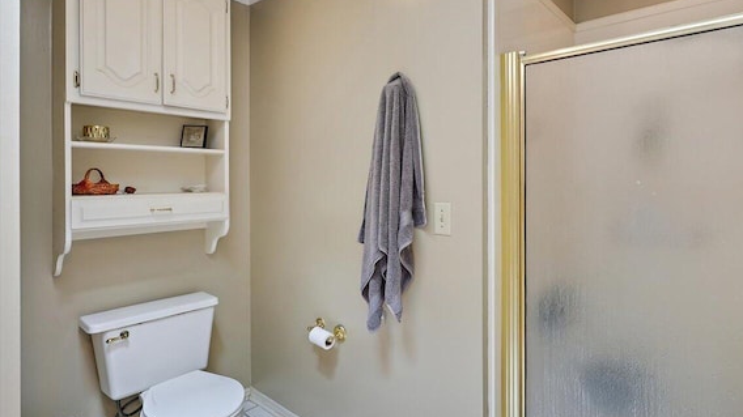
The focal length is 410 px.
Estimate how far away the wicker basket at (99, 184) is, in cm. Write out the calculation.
Edges: (71, 187), (119, 186)
Actual size ≈ 20.7 cm
Size in pixels = √((119 − 71)² + (187 − 186)²) = 48 px
Depth = focal length × actual size / size in pixels = 410 × 20.7 / 48 = 176.8 cm
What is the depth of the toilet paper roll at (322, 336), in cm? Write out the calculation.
Edges: (308, 331), (335, 344)
Actual size ≈ 14.0 cm
Size in pixels = √((335 − 308)² + (344 − 331)²) = 30 px
Depth = focal length × actual size / size in pixels = 410 × 14.0 / 30 = 191.3 cm
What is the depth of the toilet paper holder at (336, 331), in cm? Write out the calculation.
Edges: (308, 327), (345, 338)
Actual size ≈ 18.4 cm
Size in pixels = √((345 − 308)² + (338 − 327)²) = 39 px
Depth = focal length × actual size / size in pixels = 410 × 18.4 / 39 = 193.4 cm
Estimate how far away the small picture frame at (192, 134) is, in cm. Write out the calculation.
Edges: (180, 136), (207, 136)
Actual size ≈ 14.1 cm
Size in pixels = 207 − 180 = 27 px
Depth = focal length × actual size / size in pixels = 410 × 14.1 / 27 = 214.1 cm
